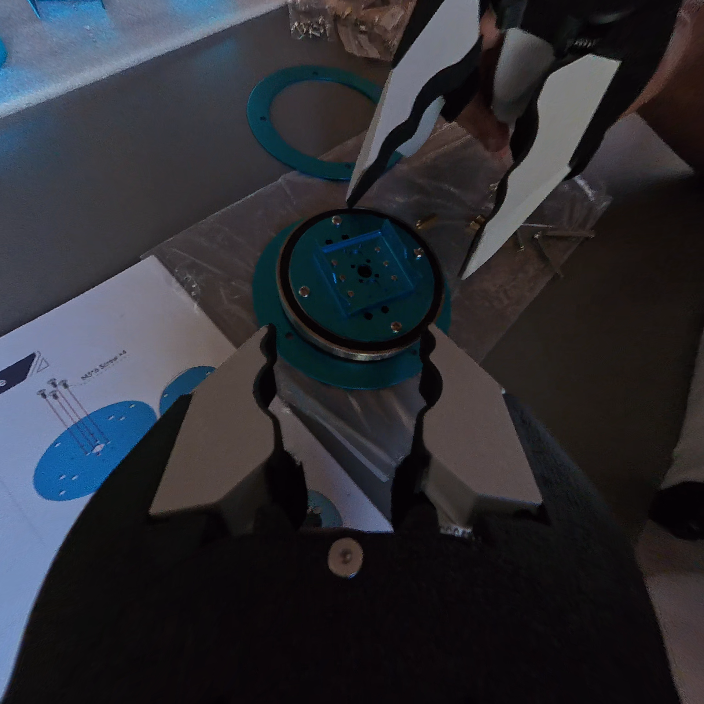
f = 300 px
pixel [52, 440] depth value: 131 mm
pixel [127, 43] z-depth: 211 mm
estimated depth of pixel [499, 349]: 184 mm
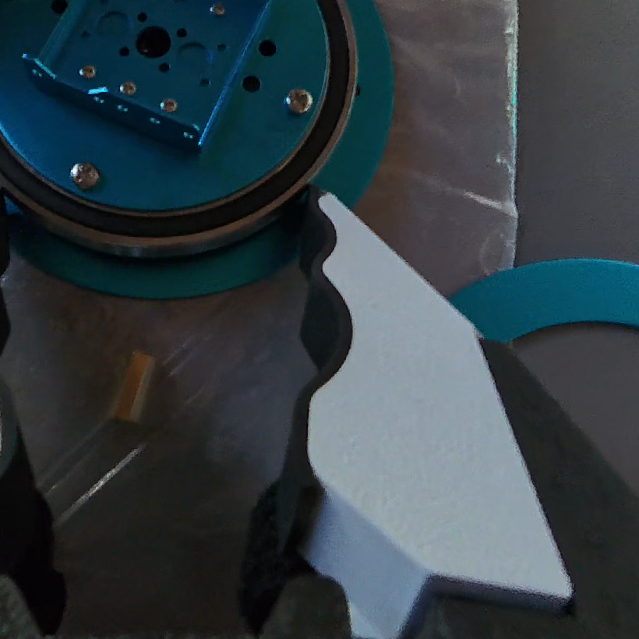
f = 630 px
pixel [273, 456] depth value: 147 mm
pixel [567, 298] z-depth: 169 mm
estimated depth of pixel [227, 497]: 143 mm
